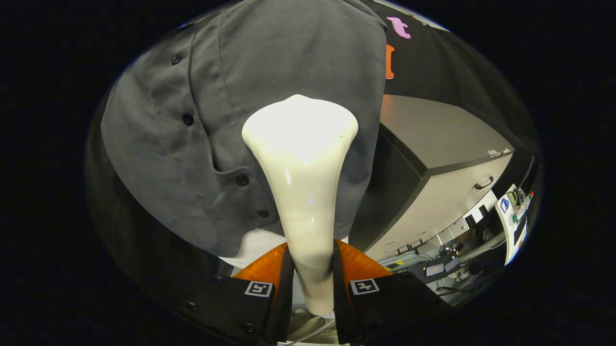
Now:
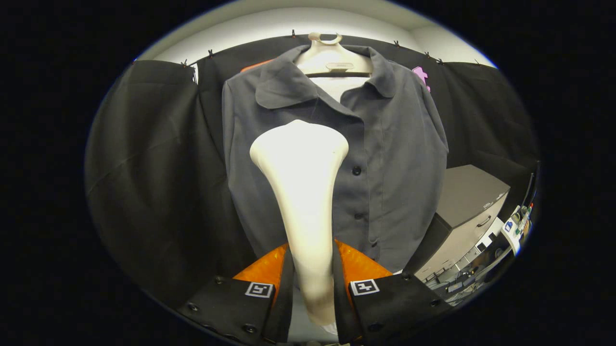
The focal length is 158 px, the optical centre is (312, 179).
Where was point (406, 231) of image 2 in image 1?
hidden
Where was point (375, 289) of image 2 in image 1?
on the gripper
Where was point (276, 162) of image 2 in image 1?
moved
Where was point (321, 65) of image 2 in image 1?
out of view
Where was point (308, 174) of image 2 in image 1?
moved
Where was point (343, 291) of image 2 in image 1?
on the gripper
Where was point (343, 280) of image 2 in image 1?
on the gripper
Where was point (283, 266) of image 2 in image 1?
on the gripper
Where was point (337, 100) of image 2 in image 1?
out of view
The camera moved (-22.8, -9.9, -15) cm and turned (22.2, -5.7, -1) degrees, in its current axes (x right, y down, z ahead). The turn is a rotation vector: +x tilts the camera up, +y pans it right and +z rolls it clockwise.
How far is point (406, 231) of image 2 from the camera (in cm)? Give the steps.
In image 1: hidden, so can't triangulate
Estimated depth: about 34.5 cm
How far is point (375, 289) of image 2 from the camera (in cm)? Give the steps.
In image 1: it moves with the camera, so can't triangulate
Estimated depth: about 5.7 cm
